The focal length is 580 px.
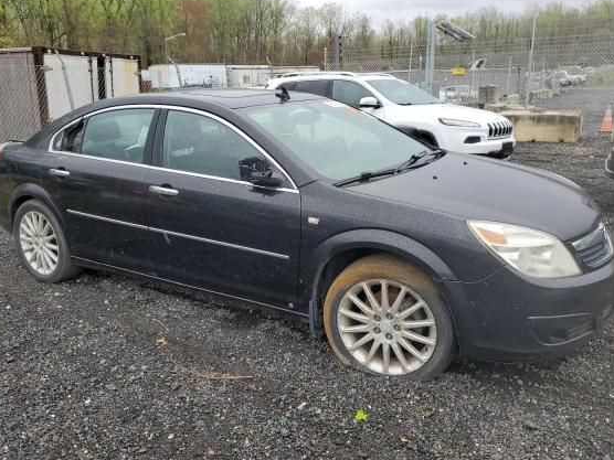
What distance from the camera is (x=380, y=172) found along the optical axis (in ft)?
12.0

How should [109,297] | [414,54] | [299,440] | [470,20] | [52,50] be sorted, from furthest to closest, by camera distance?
[470,20] > [414,54] > [52,50] > [109,297] > [299,440]

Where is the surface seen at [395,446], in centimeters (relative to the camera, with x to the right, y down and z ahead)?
(41, 100, 268)

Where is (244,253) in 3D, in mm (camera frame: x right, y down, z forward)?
(-385, 143, 3581)

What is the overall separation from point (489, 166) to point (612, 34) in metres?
17.9

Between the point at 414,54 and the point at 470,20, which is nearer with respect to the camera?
the point at 414,54

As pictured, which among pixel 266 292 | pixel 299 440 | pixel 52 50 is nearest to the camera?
pixel 299 440

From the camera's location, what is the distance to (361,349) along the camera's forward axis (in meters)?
3.32

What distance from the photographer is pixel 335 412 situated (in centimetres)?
293

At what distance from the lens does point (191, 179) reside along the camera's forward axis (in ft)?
12.4

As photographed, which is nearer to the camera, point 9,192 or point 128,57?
point 9,192

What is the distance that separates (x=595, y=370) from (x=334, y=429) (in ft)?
5.21

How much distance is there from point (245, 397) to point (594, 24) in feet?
69.2

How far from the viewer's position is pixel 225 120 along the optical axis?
3753mm

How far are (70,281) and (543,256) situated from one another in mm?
3732

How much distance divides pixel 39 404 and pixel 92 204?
1663 millimetres

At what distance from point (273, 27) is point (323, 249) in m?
68.2

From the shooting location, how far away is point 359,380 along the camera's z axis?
3.18 m

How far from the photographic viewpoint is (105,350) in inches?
145

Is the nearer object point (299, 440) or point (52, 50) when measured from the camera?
point (299, 440)

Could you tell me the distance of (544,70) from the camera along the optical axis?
21.2m

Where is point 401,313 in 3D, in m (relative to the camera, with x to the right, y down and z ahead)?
(0.51, 0.45, 3.12)

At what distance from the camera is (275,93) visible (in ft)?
14.2
